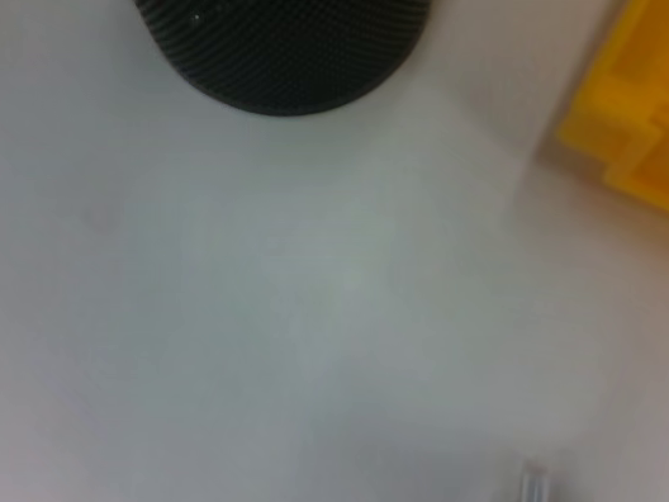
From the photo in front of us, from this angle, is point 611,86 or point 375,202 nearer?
point 611,86

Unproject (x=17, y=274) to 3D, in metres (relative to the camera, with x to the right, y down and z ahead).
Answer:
(-0.080, 0.006, 0.198)

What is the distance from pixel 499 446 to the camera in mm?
187

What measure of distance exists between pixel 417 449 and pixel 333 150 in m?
0.080

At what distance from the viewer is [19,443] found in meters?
0.191

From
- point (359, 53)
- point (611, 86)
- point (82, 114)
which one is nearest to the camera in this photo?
point (611, 86)

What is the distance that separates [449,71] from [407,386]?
0.276 ft

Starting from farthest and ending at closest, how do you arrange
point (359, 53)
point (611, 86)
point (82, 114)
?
1. point (82, 114)
2. point (359, 53)
3. point (611, 86)

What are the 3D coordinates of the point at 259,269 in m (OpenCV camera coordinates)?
(-0.019, 0.005, 0.197)

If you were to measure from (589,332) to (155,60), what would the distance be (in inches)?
5.26

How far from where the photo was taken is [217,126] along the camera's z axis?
204mm

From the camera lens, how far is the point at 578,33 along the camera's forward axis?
20.7 cm

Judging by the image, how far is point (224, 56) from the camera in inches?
6.94

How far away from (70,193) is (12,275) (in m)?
0.025

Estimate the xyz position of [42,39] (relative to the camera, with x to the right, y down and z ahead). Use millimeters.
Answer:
(-77, -56, 209)

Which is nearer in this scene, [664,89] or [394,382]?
[664,89]

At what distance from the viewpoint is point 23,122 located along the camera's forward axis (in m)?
0.205

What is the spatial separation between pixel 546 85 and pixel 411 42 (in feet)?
0.125

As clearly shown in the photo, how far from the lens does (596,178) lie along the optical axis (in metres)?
0.199

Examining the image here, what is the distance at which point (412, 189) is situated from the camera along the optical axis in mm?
200

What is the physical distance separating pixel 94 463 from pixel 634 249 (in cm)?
14.5

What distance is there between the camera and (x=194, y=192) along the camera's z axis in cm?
20.1

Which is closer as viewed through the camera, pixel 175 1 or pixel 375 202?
pixel 175 1
